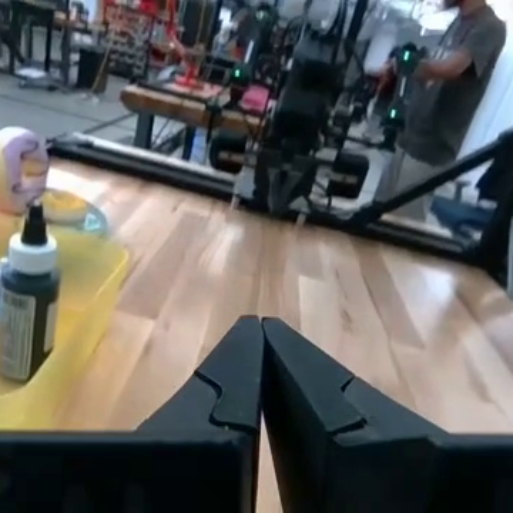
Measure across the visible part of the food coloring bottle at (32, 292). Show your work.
True size ≈ 3.1 cm
Endpoints: (2, 290), (57, 294)
Apparent size = √((57 - 2)² + (294 - 290)²) = 55 px
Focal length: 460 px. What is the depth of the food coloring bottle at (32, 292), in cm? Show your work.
Depth = focal length × true size / apparent size = 460 × 3.1 / 55 = 25.9 cm
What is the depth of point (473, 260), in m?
0.720
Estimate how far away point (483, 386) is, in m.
0.394
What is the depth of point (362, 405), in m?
0.065
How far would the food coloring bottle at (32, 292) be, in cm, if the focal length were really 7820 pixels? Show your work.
Depth = focal length × true size / apparent size = 7820 × 3.1 / 55 = 440.8 cm
